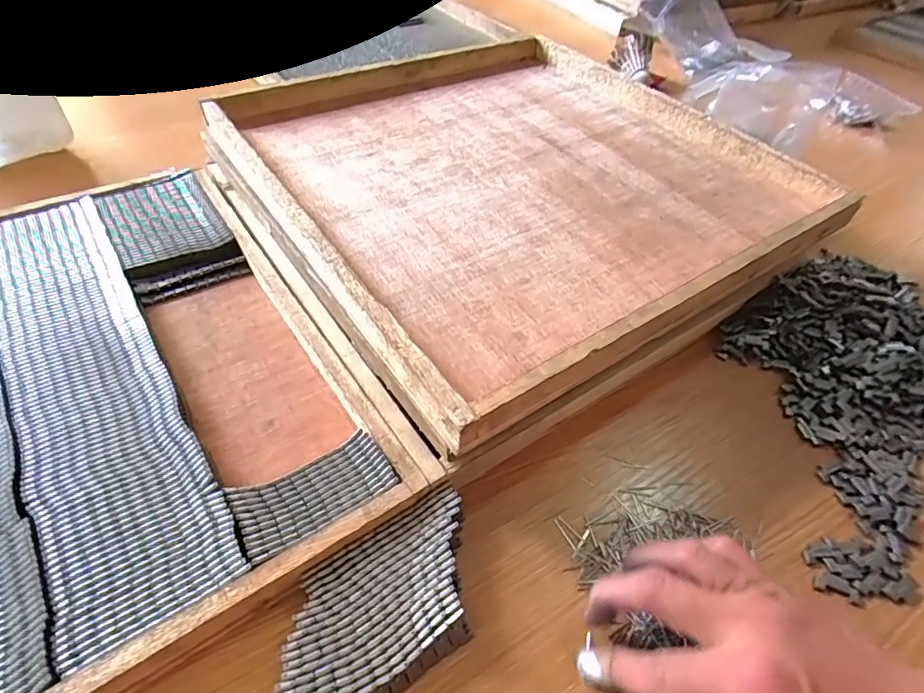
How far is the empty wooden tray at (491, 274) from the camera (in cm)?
43.1
